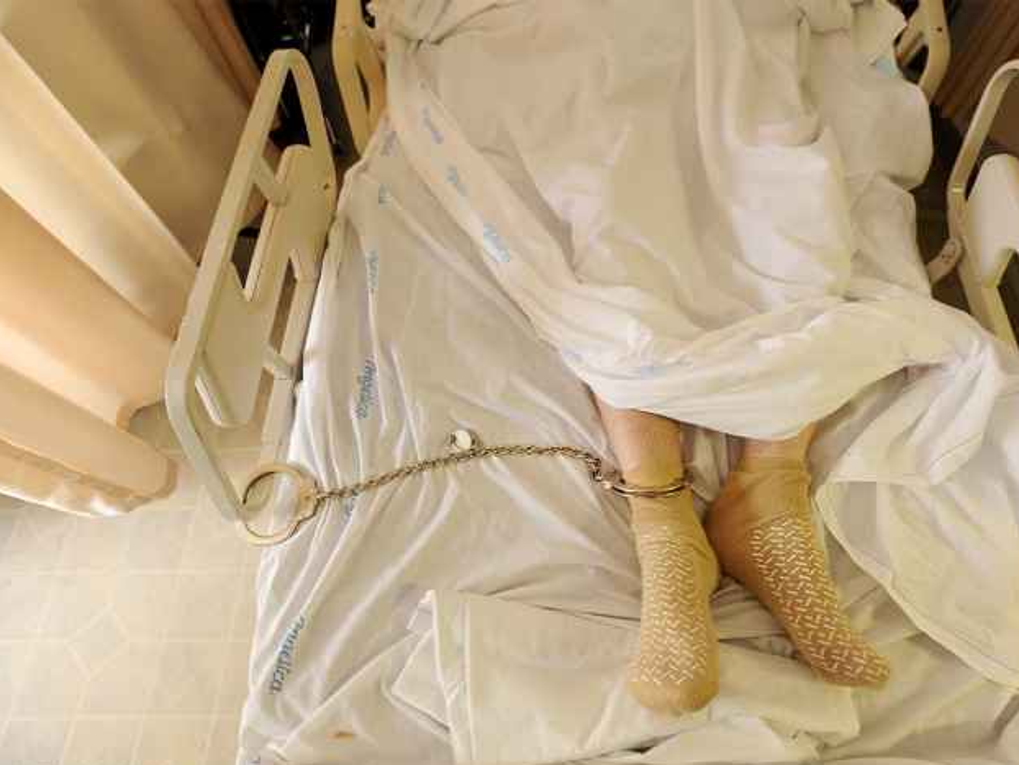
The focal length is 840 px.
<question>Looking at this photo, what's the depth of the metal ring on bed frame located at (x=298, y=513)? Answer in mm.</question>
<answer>Depth: 899 mm.</answer>
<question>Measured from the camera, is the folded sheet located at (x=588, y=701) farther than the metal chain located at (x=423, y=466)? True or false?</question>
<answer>False.</answer>
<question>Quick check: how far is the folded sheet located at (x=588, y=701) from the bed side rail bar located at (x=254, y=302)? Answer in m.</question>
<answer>About 0.552 m.</answer>
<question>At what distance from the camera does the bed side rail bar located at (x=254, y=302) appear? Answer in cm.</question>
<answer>I'd estimate 91.9 cm.</answer>
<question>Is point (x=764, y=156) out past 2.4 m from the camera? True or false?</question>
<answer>False.</answer>
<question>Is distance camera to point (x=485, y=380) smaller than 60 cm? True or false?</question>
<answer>False.</answer>
